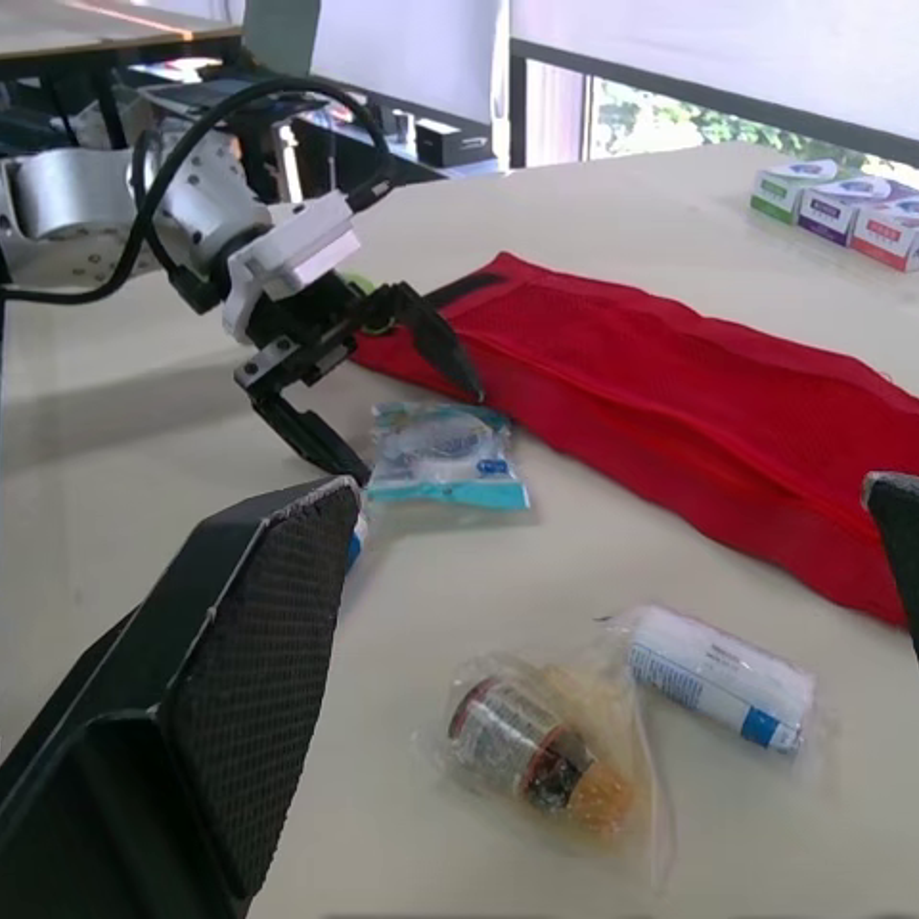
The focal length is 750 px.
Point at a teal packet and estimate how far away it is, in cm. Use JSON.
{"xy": [441, 450], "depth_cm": 37.6}
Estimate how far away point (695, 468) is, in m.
0.356
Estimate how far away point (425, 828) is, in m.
0.226
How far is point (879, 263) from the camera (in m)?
0.591
